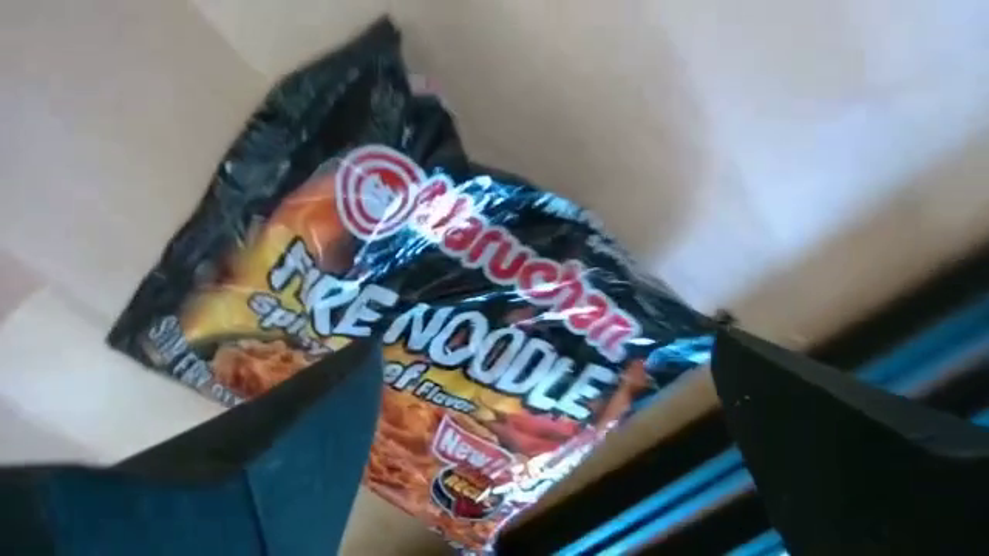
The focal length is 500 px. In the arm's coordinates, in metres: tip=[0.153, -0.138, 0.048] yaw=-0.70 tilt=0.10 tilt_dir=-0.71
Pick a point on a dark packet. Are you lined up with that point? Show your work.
Dark packet: at (419, 326)
Spot straight below the gripper: (523, 318)
Offset right in the picture: about -0.028 m
Offset up in the picture: about -0.004 m
Picture right, in the arm's axes = (cos(yaw), sin(yaw)) = (cos(-0.70), sin(-0.70)) = (0.765, -0.644)
Picture up, in the arm's axes = (-sin(yaw), cos(yaw)) = (0.644, 0.765)
Move = offset right * picture right + offset up * picture up = -0.028 * (0.765, -0.644) + (-0.004) * (0.644, 0.765) = (-0.024, 0.015) m
New position = tip + move = (0.153, -0.138) + (-0.024, 0.015) = (0.129, -0.123) m
Distance to move = sqrt((-0.024)^2 + 0.015^2) = 0.028 m
Lined up (within 0.02 m)? 0.028 >= 0.02, so no
